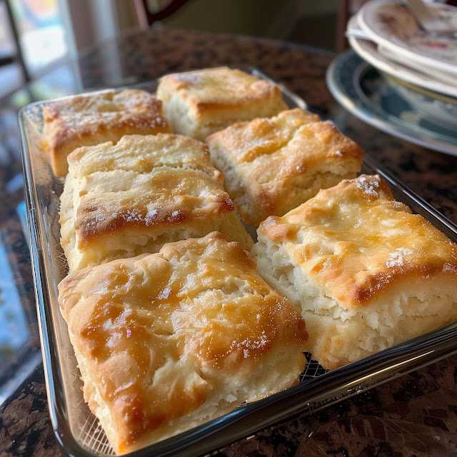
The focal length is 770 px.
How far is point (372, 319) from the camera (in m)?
0.472
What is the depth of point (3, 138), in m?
0.779
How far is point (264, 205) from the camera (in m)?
0.572
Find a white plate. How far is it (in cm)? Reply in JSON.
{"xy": [395, 67], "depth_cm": 69.6}
